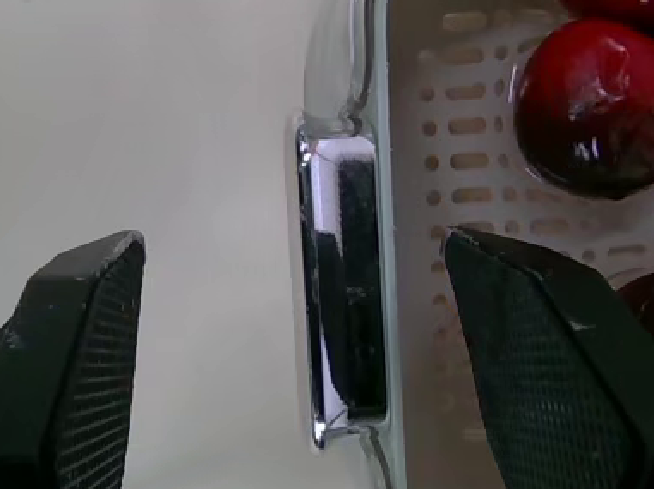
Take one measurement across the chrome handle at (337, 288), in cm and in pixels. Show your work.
True size: about 4.5 cm
Endpoints: (329, 126), (345, 433)
Apparent size = sqrt((345 - 329)^2 + (433 - 126)^2) = 307 px
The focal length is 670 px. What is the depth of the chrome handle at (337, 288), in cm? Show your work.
Distance from the camera = focal length * true size / apparent size = 670 * 4.5 / 307 = 9.8 cm
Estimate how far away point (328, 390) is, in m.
0.10
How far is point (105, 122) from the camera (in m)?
0.17
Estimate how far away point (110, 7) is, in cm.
16.3
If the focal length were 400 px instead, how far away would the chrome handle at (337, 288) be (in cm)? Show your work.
Distance from the camera = focal length * true size / apparent size = 400 * 4.5 / 307 = 5.9 cm
